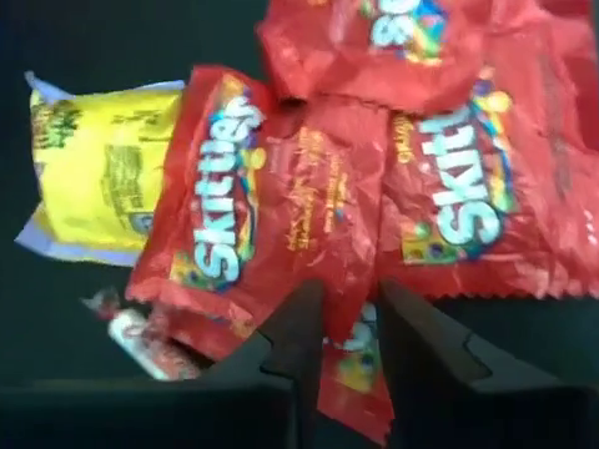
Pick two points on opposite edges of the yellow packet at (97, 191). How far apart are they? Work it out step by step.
Actual size ≈ 6.5 cm
Edges: (93, 262), (104, 94)
Size in the image = sqrt((104 - 93)^2 + (262 - 94)^2) = 168 px
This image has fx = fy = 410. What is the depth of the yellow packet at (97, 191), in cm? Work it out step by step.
Depth = focal length * actual size / size in the image = 410 * 6.5 / 168 = 15.9 cm
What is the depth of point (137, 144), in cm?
14.0
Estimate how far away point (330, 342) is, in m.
0.11
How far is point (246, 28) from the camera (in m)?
0.15
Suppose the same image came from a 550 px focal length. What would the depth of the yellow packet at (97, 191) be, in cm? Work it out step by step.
Depth = focal length * actual size / size in the image = 550 * 6.5 / 168 = 21.3 cm
